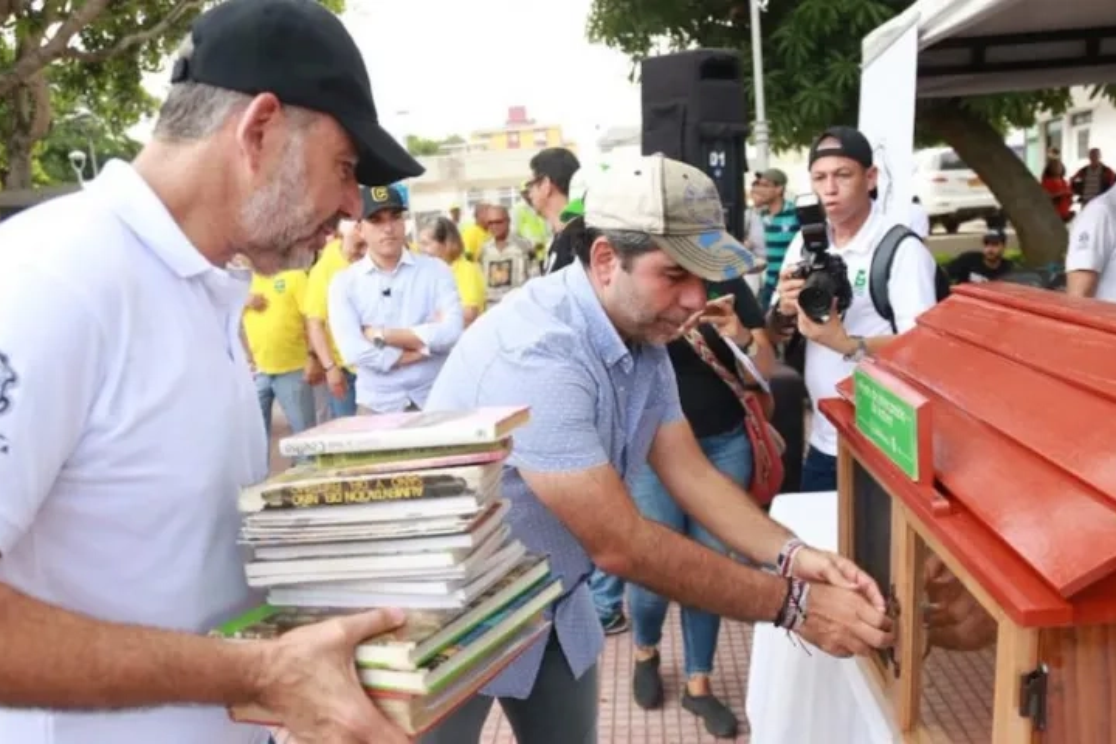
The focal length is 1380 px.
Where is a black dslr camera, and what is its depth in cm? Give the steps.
Position in the image: (820, 265)
Opposite edges: (806, 194), (828, 318)
Size in the image = sqrt((828 - 806)^2 + (318 - 194)^2) = 126 px
Actual size ≈ 28.7 cm
Distance = focal length * actual size / size in the image = 1380 * 28.7 / 126 = 314.3 cm
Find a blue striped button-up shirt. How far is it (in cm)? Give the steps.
Position in the image: (563, 427)
Opposite edges: (560, 272), (575, 675)
Size in the image = sqrt((575 - 560)^2 + (675 - 272)^2) = 403 px
Actual size ≈ 66.0 cm
Distance = focal length * actual size / size in the image = 1380 * 66.0 / 403 = 226.0 cm
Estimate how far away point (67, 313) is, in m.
1.59
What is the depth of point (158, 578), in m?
1.71
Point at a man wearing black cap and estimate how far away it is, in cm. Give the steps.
Position in the image: (857, 251)
Opposite edges: (833, 487), (864, 137)
Size in the image = sqrt((864 - 833)^2 + (487 - 137)^2) = 351 px
Actual size ≈ 86.1 cm
Distance = focal length * actual size / size in the image = 1380 * 86.1 / 351 = 338.5 cm
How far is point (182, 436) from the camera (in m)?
1.70
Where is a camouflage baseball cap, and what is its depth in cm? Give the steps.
Position in the image: (670, 214)
Opposite edges: (599, 172), (760, 267)
Size in the image = sqrt((760 - 599)^2 + (267 - 172)^2) = 187 px
Actual size ≈ 29.4 cm
Distance = focal length * actual size / size in the image = 1380 * 29.4 / 187 = 217.0 cm
